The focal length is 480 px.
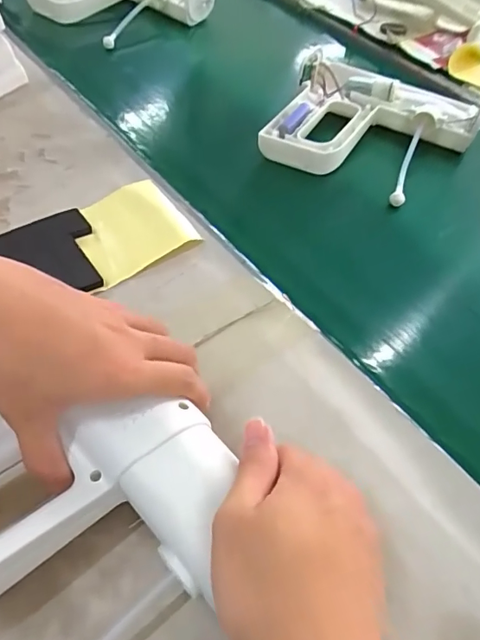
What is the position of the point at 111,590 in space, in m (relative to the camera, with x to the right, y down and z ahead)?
(-0.074, 0.156, 0.269)

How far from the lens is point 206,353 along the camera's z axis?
14.29 inches

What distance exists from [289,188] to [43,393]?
401mm

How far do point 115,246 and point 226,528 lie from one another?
27.9cm

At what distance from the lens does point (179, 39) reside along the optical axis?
0.727 meters

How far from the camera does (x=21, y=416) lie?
0.803ft

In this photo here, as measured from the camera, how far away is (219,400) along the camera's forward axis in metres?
0.341

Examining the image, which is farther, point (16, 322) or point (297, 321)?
point (297, 321)

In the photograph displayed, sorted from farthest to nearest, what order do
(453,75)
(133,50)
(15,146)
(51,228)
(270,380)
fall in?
1. (133,50)
2. (453,75)
3. (15,146)
4. (51,228)
5. (270,380)

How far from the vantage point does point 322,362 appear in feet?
1.182

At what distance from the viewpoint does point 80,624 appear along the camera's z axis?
258 mm

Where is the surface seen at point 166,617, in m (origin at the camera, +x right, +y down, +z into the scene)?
(-0.041, 0.166, 0.260)

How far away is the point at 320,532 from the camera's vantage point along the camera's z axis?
204mm

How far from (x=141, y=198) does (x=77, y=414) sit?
0.246 meters

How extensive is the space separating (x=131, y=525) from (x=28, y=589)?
0.064 meters

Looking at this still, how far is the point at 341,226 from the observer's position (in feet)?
1.949

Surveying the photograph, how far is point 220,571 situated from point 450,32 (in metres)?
0.806

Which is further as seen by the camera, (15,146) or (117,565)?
(15,146)

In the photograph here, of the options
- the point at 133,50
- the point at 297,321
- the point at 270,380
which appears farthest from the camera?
the point at 133,50

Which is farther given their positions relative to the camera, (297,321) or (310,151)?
(310,151)

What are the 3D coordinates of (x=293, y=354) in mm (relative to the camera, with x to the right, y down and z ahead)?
(41, 26, 361)

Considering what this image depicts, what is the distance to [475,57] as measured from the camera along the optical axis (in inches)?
25.73

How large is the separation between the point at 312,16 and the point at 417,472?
0.722 metres
